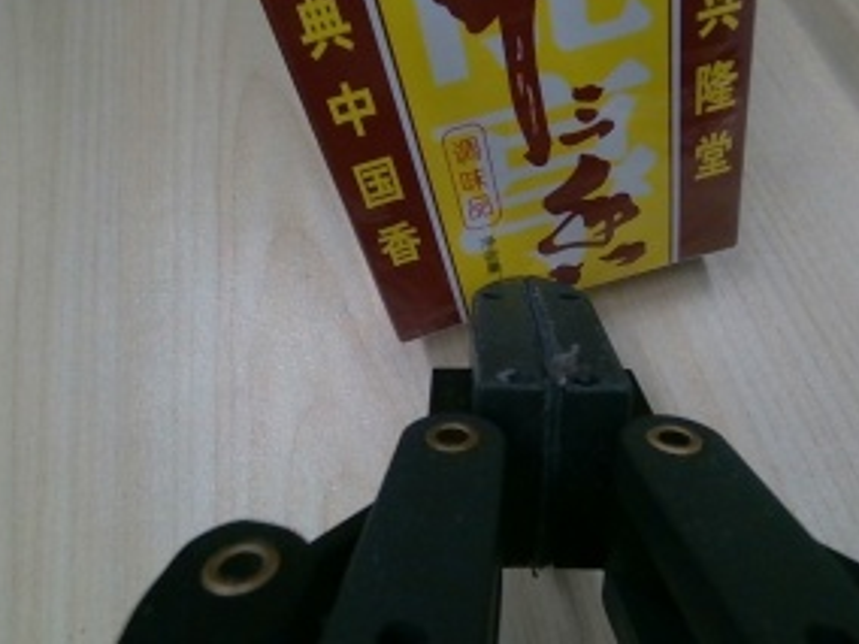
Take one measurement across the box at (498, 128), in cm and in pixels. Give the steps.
True span ≈ 6.1 cm
Opposite edges: (316, 128), (742, 128)
Span in the image = 742 − 316 = 426 px
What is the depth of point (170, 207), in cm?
13.9
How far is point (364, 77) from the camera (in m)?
0.084
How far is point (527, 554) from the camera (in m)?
0.074
